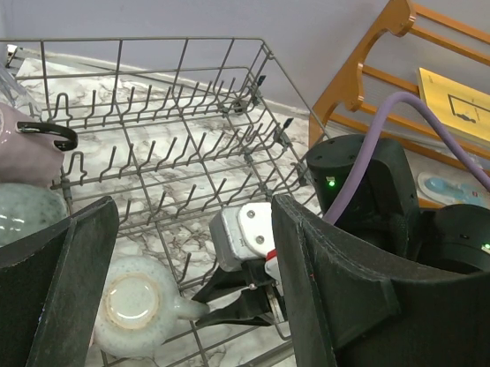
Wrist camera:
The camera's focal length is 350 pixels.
- Which side of the speckled grey mug seen at <6, 212> needs a block so the handle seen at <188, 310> can't slide sideways into it, right or left, from the camera's view?
1: left
2: right
- 2
- Turn the picture a quarter turn clockwise: would the pink mug seen at <0, 146> be below or above the handle?
1: below
2: above
- 2
- If someone behind the camera can't find the white mug seen at <141, 305>, should I say check to the right or left of the pink mug seen at <0, 146>?
1: left
2: right
- 2
- If the photo is trimmed a little at a time from the bottom, which of the white mug seen at <141, 305> or the speckled grey mug seen at <6, 212> gets cut off first?
1: the speckled grey mug
2: the white mug
- 2
- If you average the pixel positions of the speckled grey mug seen at <6, 212> and the white mug seen at <141, 305>, is the result to the left or right of the speckled grey mug seen at <6, 212>?
1: left
2: right
- 2
